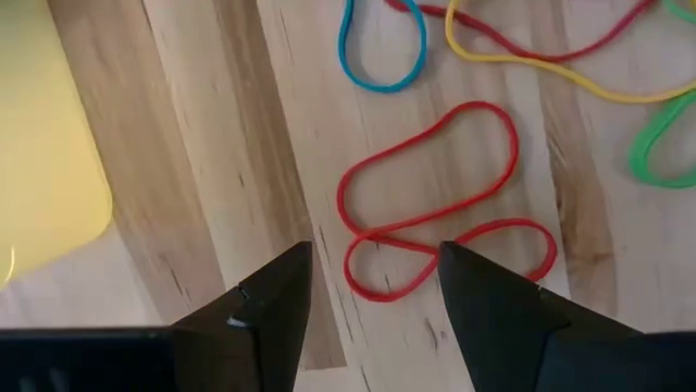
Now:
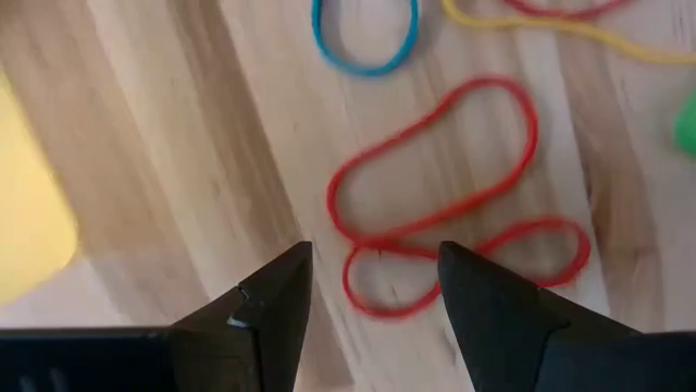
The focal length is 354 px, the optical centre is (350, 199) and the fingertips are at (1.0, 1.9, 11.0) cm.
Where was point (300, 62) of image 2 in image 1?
[325, 74]
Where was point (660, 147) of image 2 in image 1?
[618, 172]
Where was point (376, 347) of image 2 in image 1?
[369, 328]
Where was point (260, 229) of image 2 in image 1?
[276, 217]
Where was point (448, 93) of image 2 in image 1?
[446, 112]
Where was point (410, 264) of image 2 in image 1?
[404, 254]
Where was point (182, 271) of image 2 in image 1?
[201, 250]
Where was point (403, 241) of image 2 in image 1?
[400, 235]
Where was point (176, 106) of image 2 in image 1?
[215, 105]
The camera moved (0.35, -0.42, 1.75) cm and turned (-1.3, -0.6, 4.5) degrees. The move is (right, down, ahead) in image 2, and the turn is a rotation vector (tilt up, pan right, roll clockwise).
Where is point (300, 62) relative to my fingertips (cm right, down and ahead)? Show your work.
In image 1: (325, 74)
Lens distortion: small
Without the rotation = (325, 74) rotated by (1.3, 0.6, -4.5) degrees = (318, 67)
Shift in x = 318 - 300 = 18 px
Pixels from centre = 318 - 350 = -32 px
Depth = (focal length · move right - pixels from centre · move ahead) / shift = (354 · 0.35 - (-32) · 1.75) / 18 = (123.9 - (-56)) / 18 = 179.9 / 18 = 10.0 cm
Right of the camera = (x - centre x) · depth / focal length = (300 - 350) · 10.0 / 354 = -1.4 cm
Down from the camera = (y - centre y) · depth / focal length = (62 - 199) · 10.0 / 354 = -3.9 cm
From the fingertips = (right, down, depth) - fingertips = (-1.4, -3.9, 10.0) - (1.0, 1.9, 11.0) = (-2.4, -5.8, -1.0) cm
Would the fingertips close on that exact spot? no
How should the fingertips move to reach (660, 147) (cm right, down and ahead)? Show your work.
In image 1: (618, 172)
Lens distortion: small
Without the rotation = (618, 172) rotated by (1.3, 0.6, -4.5) degrees = (621, 142)
Shift in x = 621 - 660 = -39 px
Pixels from centre = 621 - 350 = 271 px
Depth = (focal length · move right - pixels from centre · move ahead) / shift = (354 · 0.35 - 271 · 1.75) / (-39) = (123.9 - 474.25) / (-39) = -350.35 / (-39) = 9.0 cm
Right of the camera = (x - centre x) · depth / focal length = (660 - 350) · 9.0 / 354 = 7.9 cm
Down from the camera = (y - centre y) · depth / focal length = (147 - 199) · 9.0 / 354 = -1.3 cm
From the fingertips = (right, down, depth) - fingertips = (7.9, -1.3, 9.0) - (1.0, 1.9, 11.0) = (6.9, -3.2, -2.0) cm
Would the fingertips close on that exact spot? no
